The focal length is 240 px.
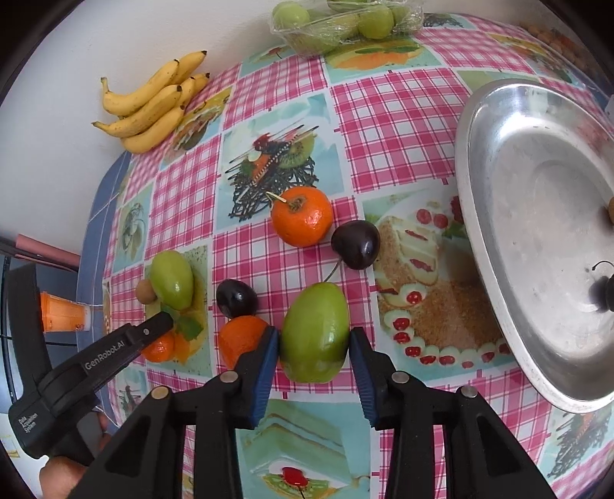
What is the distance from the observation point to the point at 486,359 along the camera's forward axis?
0.329ft

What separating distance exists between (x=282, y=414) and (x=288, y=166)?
18.4cm

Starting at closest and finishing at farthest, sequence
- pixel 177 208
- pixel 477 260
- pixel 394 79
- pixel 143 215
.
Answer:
pixel 477 260, pixel 394 79, pixel 177 208, pixel 143 215

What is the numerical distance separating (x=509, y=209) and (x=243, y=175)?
0.685 feet

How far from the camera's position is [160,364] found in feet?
0.64

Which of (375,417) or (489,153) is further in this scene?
(489,153)

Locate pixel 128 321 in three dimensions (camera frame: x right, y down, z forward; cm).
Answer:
(-23.9, 6.6, 23.6)

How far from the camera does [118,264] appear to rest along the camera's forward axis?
10.61 inches

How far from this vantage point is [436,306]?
0.12 meters

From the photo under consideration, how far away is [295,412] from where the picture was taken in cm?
13.7

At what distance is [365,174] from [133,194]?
0.36 m

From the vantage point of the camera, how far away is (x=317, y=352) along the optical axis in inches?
4.20

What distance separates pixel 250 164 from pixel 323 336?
0.16m

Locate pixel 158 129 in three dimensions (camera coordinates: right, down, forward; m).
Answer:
(-0.241, -0.221, 0.264)

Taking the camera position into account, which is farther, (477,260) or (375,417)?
(477,260)

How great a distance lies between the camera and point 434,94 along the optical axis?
5.34 inches

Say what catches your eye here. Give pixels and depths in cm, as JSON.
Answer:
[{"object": "green fruit", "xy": [315, 332], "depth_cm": 10.9}, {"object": "metal tray", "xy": [476, 215], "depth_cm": 8.9}]

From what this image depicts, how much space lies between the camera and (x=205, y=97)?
0.892 feet
